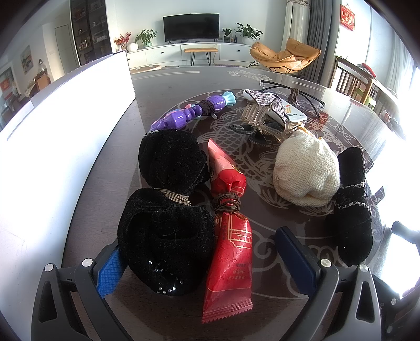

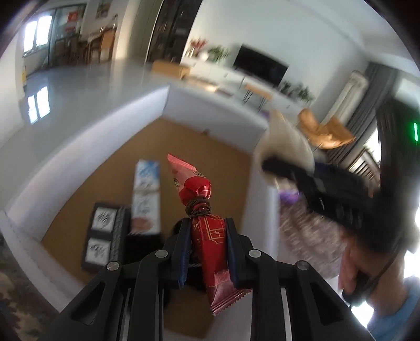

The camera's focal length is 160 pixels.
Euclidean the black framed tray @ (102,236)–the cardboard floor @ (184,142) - 0.297 metres
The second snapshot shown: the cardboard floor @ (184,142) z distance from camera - 0.404 metres
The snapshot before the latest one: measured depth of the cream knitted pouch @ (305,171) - 0.100 metres
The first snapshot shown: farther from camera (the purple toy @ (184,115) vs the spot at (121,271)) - The purple toy @ (184,115)
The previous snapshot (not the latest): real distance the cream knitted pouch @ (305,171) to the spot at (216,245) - 0.080 metres
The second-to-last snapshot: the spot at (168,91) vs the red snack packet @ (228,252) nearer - The red snack packet @ (228,252)
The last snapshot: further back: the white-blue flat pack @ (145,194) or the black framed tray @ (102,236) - The white-blue flat pack
